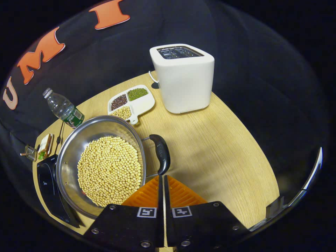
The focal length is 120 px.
Q1. Tell me which of pixel column 160, row 62 and pixel column 220, row 145 is more distant from the lens.
A1. Pixel column 220, row 145

Q2. Give me the depth of pixel column 121, row 104. Give it in centimeters.
A2. ~31.6 cm

Q3. Which sits further from the lens, pixel column 124, row 205 or pixel column 135, row 147?
A3. Pixel column 135, row 147

Q4. Tell me the distance from the viewpoint to the pot at pixel column 103, row 164. Give it in centimeters.
A4. ~20.3 cm

Q5. Tell me how far into the scene the wooden table at pixel column 215, row 150 sits, measured from the camera. Give it in centimeters.
A5. ~19.0 cm

Q6. Which is the more distant of pixel column 119, row 205 and pixel column 198, row 132?
A6. Pixel column 198, row 132

Q7. How far is pixel column 121, row 104 located from the pot at pixel column 103, row 164? Give it in centimeters.
A7. ~20.7 cm

Q8. how far is it pixel column 135, row 147 to the wooden table at pixel column 215, row 150
Give it in centimeters.
A8. ~15.4 cm

